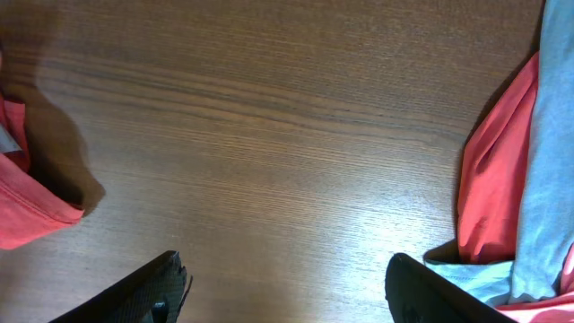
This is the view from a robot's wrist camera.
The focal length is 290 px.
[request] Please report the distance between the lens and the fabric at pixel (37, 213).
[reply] 272 millimeters
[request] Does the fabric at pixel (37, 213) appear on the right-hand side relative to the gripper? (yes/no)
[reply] no
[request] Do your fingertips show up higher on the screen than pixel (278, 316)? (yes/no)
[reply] yes
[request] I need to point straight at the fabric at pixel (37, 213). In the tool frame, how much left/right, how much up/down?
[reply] 235 millimeters left / 87 millimeters down
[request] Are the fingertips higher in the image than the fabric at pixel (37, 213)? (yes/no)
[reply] no
